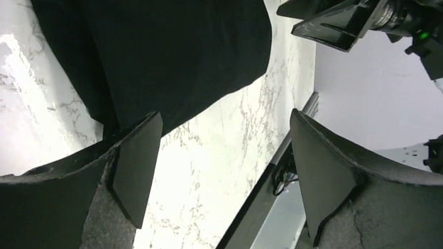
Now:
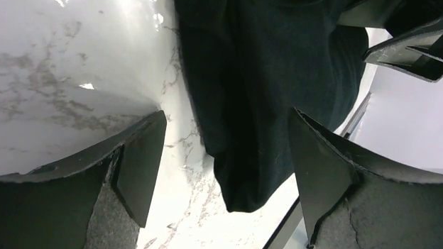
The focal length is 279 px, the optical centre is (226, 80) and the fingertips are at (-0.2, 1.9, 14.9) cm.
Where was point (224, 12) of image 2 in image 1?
out of view
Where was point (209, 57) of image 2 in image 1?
[62, 27]
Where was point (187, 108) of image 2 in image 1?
[61, 75]
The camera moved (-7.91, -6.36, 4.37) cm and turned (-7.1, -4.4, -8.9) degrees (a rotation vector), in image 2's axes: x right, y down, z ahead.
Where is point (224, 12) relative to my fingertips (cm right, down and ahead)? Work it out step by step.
In image 1: out of view, so can't triangulate
Depth: about 12.9 cm
Right of the camera = (x - centre x) * depth / focal length = (224 - 226) * 12.9 / 279 = -0.1 cm
Down from the camera = (y - centre y) * depth / focal length = (12 - 80) * 12.9 / 279 = -3.1 cm
Offset = (right, down, depth) - fingertips = (-0.1, -3.1, 12.9) - (-0.2, 1.9, 14.9) = (0.1, -5.0, -2.0) cm
Between the fingers? no
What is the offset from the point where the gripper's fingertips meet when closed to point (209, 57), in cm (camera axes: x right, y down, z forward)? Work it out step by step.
In image 1: (62, 27)
Lens distortion: small
Corrected for the turn = (62, 27) rotated by (7.1, 4.4, 8.9) degrees = (97, -30)
Parallax in x = 97 - 209 = -112 px
Pixels from centre = 97 - 226 = -129 px
Depth = (focal length * move right - pixels from centre * move ahead) / parallax = (279 * (-7.91) - (-129) * 4.37) / (-112) = (-2206.89 - (-563.73)) / (-112) = -1643.16 / (-112) = 14.7 cm
Right of the camera = (x - centre x) * depth / focal length = (209 - 226) * 14.7 / 279 = -0.9 cm
Down from the camera = (y - centre y) * depth / focal length = (57 - 80) * 14.7 / 279 = -1.2 cm
Offset = (right, down, depth) - fingertips = (-0.9, -1.2, 14.7) - (-0.2, 1.9, 14.9) = (-0.7, -3.1, -0.2) cm
Between the fingers? no
